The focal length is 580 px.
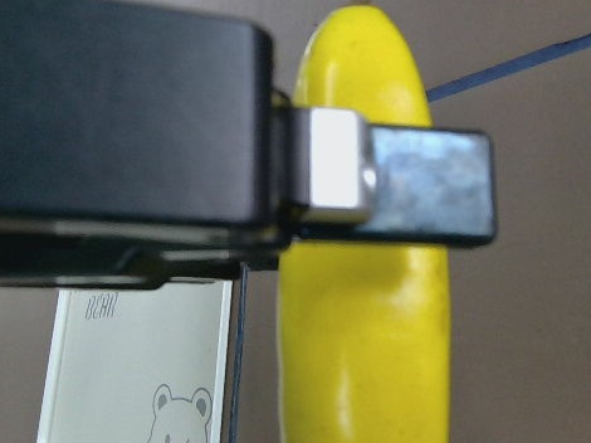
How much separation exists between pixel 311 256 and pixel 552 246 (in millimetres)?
248

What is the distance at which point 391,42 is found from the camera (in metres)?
0.133

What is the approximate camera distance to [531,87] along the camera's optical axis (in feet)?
1.152

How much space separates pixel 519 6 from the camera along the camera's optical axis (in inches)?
14.52

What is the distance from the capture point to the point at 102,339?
695 mm

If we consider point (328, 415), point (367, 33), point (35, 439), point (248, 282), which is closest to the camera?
point (328, 415)

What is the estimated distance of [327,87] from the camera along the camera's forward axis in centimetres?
12.6

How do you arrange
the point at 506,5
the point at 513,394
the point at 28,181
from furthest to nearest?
the point at 506,5, the point at 513,394, the point at 28,181

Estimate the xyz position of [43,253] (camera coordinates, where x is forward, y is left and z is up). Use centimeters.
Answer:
(10.9, 4.7, -0.6)

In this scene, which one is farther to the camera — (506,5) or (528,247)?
(506,5)

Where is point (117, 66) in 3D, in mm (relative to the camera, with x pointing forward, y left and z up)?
(65, 20, 17)

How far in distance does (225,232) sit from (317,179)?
0.66 inches

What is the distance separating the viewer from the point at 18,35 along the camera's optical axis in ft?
0.204

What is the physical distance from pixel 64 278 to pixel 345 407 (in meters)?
0.061

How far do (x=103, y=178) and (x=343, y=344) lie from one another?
0.062 meters

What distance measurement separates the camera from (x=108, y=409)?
64.7cm

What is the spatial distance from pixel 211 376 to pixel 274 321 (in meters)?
0.092

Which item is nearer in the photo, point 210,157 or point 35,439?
point 210,157

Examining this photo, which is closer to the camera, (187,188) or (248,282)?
(187,188)

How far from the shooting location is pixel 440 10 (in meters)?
0.416

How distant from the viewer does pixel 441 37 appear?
411 mm

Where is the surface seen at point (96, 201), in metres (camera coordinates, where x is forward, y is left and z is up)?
(0.063, 0.021, 0.002)

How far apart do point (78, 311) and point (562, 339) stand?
62.5 cm
